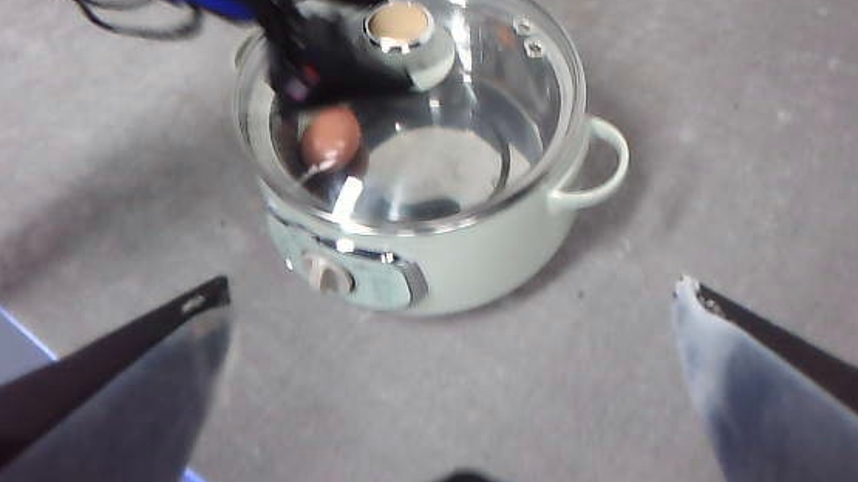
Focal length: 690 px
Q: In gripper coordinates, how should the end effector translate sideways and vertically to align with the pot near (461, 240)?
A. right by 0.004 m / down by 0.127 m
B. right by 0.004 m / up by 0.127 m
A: A
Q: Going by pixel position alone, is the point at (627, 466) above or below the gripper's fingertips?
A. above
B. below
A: B
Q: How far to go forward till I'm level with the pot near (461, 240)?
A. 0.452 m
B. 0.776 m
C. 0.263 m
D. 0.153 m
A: C
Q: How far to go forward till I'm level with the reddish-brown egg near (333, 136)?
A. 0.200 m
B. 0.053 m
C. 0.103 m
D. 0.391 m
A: D
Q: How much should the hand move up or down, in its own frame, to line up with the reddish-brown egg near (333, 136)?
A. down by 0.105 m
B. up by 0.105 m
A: A
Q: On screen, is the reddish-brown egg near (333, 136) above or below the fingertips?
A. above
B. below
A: A
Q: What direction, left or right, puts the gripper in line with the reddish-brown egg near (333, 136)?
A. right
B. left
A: B
